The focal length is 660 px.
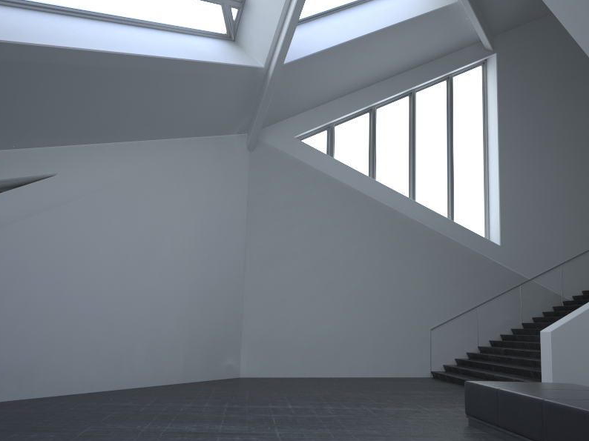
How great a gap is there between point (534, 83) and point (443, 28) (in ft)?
13.6

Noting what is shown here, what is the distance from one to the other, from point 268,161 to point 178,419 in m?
9.21

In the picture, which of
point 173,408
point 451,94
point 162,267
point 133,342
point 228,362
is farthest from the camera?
point 451,94

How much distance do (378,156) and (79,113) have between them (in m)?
9.51

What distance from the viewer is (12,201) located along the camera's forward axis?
10293 millimetres

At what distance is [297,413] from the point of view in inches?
366

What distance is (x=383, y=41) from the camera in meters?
16.8

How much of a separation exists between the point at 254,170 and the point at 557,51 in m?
10.9

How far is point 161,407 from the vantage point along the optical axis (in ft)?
31.7

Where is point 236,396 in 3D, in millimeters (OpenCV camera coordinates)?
(-1004, 3048, 11352)

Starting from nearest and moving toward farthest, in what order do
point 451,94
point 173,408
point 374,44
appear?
point 173,408 → point 374,44 → point 451,94

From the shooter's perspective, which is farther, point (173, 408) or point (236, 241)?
point (236, 241)

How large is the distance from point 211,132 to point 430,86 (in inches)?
301

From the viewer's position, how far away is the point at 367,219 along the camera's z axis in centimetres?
1747

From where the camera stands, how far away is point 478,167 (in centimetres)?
1970

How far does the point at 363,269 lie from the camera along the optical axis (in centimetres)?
1722

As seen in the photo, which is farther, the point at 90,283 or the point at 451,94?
the point at 451,94

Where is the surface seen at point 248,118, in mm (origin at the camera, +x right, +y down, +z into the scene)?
(-1122, -2480, 15973)

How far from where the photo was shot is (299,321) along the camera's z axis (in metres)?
16.4

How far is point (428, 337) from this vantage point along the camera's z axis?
693 inches

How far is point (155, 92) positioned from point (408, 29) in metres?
7.63

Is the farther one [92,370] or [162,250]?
[162,250]

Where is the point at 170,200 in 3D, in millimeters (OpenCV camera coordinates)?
(-2568, -414, 13645)
